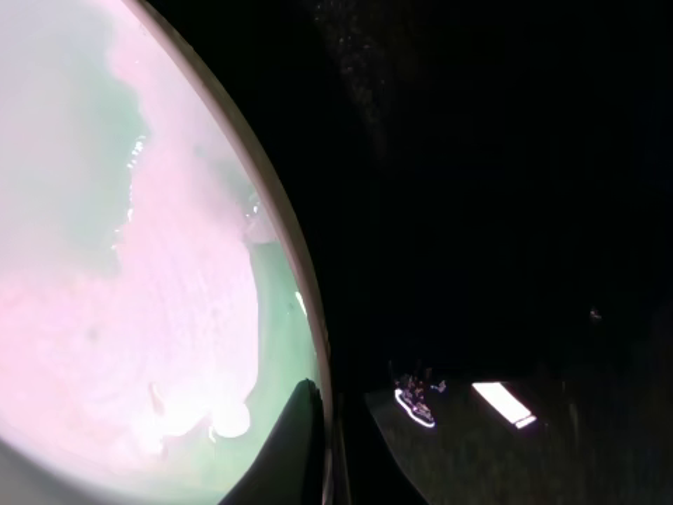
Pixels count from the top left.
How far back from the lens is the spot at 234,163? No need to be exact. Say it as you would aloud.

nine centimetres

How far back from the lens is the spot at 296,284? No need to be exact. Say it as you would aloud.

ten centimetres

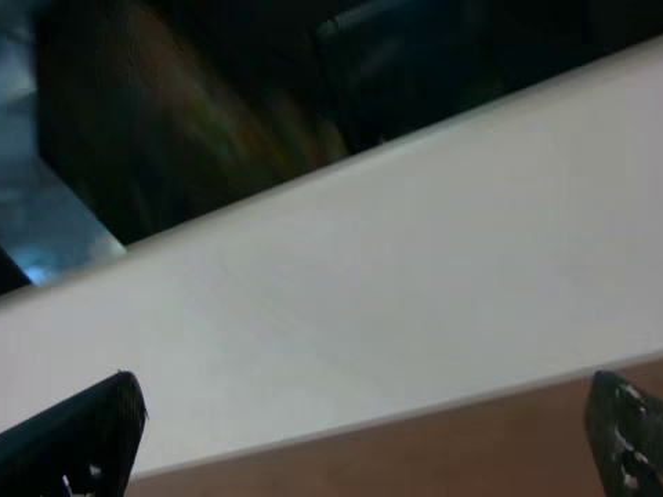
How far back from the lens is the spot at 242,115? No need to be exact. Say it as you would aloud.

seventy centimetres

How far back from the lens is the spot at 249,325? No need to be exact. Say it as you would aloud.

sixty-nine centimetres

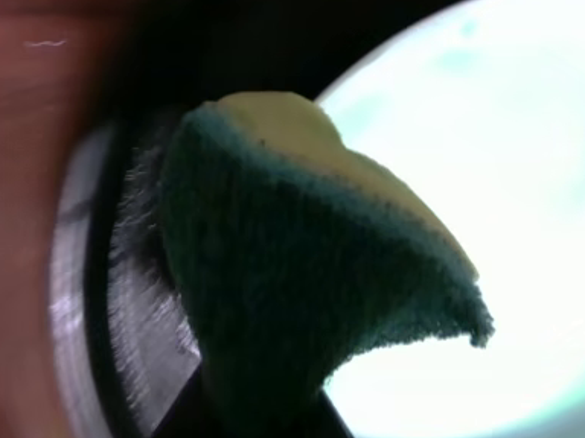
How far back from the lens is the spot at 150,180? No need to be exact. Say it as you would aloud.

sixteen centimetres

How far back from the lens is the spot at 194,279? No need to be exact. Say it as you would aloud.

seven centimetres

